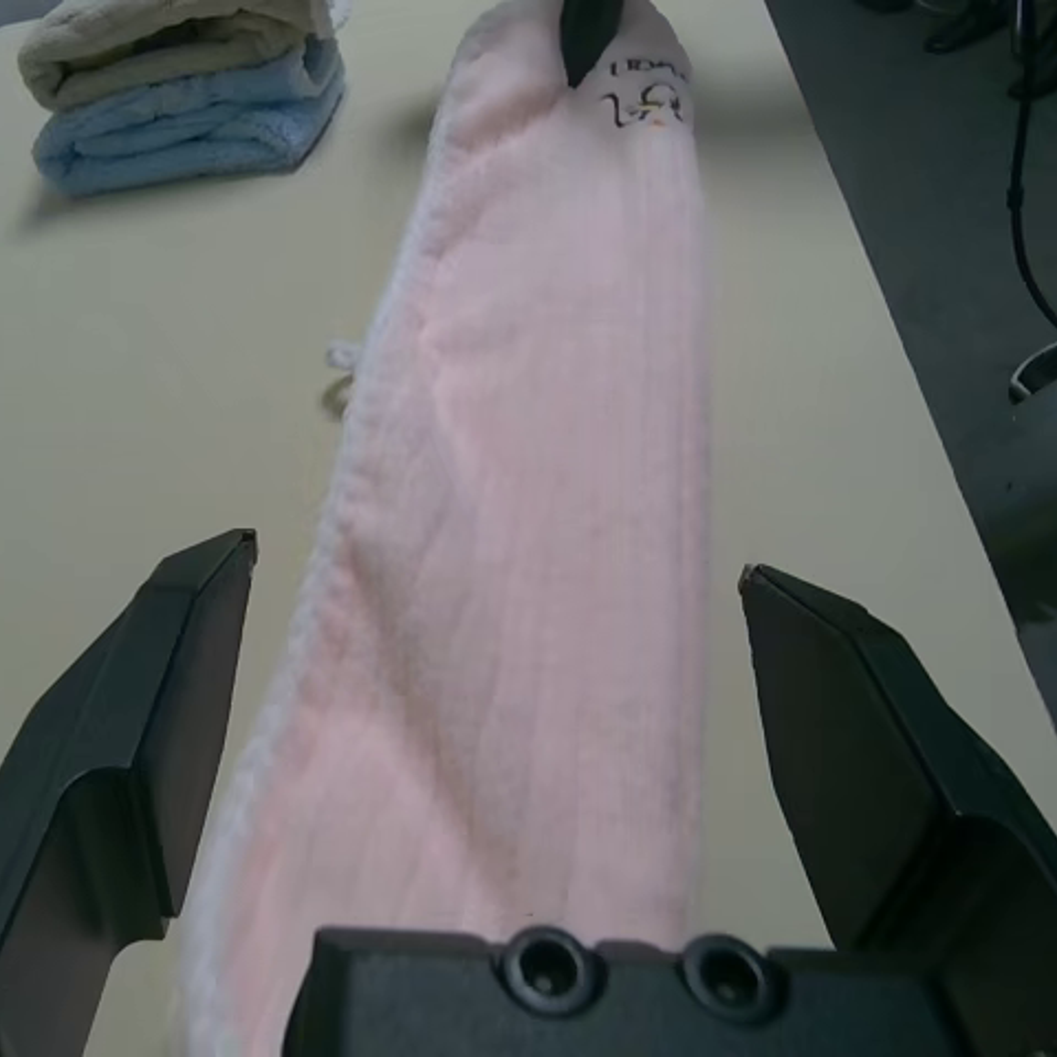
To get to the beige cloth at 91,49, must the towel at 254,120 move right or left in the picture?
Answer: left
Please say whether the towel at 254,120 is too wide for gripper fingers that open to 0.03 m.
Answer: yes
